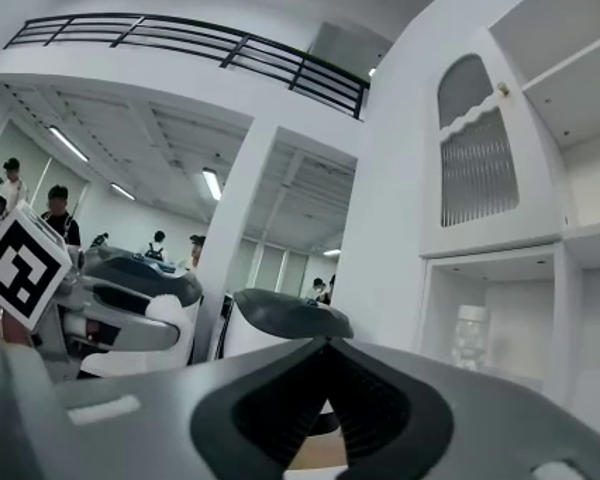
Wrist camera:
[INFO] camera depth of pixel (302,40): 224 centimetres
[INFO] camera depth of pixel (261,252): 571 centimetres
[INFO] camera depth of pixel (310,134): 168 centimetres
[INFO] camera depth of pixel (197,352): 125 centimetres
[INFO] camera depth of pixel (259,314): 76 centimetres
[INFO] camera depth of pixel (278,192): 324 centimetres
